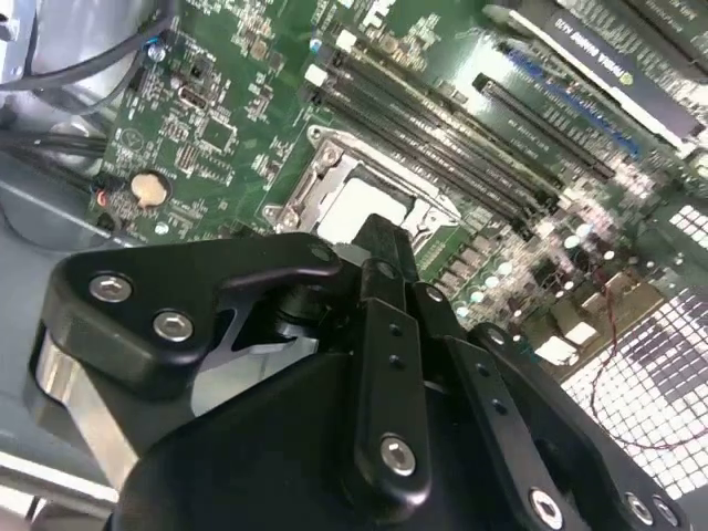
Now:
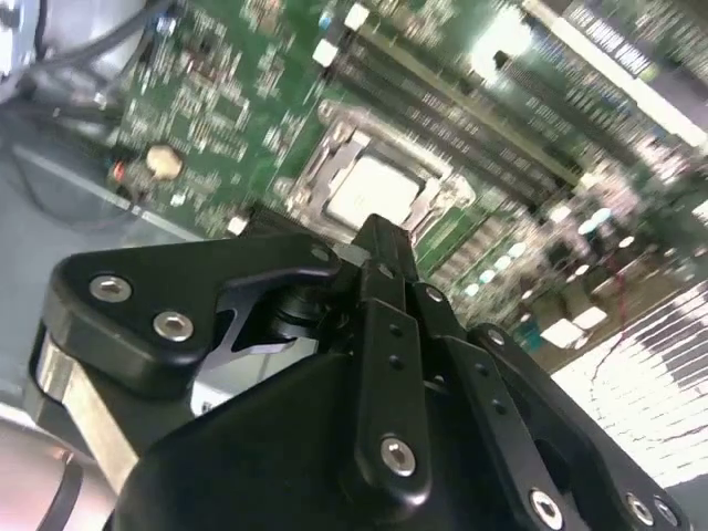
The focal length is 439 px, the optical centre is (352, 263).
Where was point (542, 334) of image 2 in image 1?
[536, 352]
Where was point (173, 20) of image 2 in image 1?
[164, 45]
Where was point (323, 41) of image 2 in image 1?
[313, 66]
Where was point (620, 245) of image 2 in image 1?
[603, 258]
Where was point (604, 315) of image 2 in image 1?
[593, 330]
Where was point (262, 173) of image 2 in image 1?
[251, 197]
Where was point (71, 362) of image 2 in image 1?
on the gripper
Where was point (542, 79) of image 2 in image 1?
[522, 98]
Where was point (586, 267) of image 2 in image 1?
[572, 283]
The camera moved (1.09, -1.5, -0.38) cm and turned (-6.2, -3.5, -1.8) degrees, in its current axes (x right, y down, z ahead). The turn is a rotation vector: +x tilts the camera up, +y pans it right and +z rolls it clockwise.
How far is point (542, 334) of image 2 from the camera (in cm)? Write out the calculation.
In image 1: (536, 352)
Lens distortion: small
Without the rotation = (536, 352) rotated by (6.2, 3.5, 1.8) degrees = (563, 311)
Parallax in y = 311 − 334 = -23 px
Pixels from centre = 311 − 263 = 48 px
Depth = (focal length × move down − pixels from centre × move ahead) ÷ parallax = (439 × (-1.5) − 48 × (-0.38)) ÷ (-23) = (-658.5 − (-18.24)) ÷ (-23) = -640.26 ÷ (-23) = 27.8 cm
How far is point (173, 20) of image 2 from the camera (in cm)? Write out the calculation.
In image 1: (164, 45)
Lens distortion: small
Without the rotation = (164, 45) rotated by (6.2, 3.5, 1.8) degrees = (192, -17)
Parallax in y = -17 − 20 = -37 px
Pixels from centre = -17 − 263 = -280 px
Depth = (focal length × move down − pixels from centre × move ahead) ÷ parallax = (439 × (-1.5) − (-280) × (-0.38)) ÷ (-37) = (-658.5 − 106.4) ÷ (-37) = -764.9 ÷ (-37) = 20.7 cm
